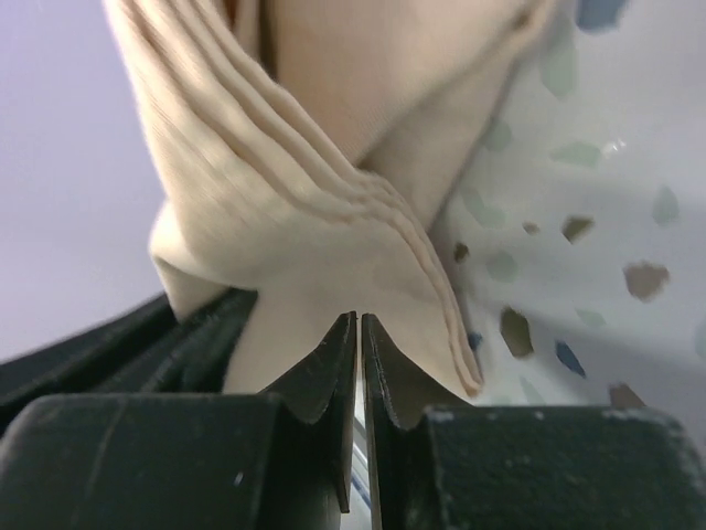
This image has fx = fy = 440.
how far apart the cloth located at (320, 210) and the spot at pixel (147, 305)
7.8 cm
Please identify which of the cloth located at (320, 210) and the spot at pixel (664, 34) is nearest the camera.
the spot at pixel (664, 34)
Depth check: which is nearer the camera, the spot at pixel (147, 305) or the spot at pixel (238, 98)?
the spot at pixel (238, 98)
